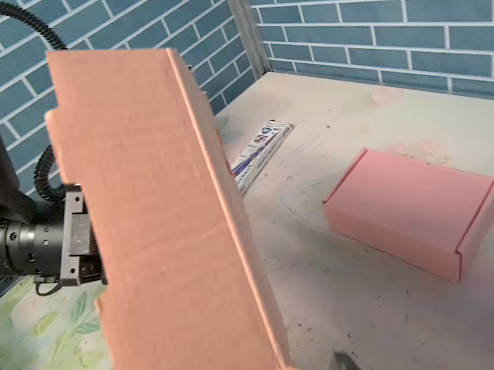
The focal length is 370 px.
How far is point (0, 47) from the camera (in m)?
0.606
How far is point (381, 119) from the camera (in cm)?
59.1
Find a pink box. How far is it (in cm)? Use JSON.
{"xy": [418, 210], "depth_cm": 39.2}
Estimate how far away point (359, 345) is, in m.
0.356
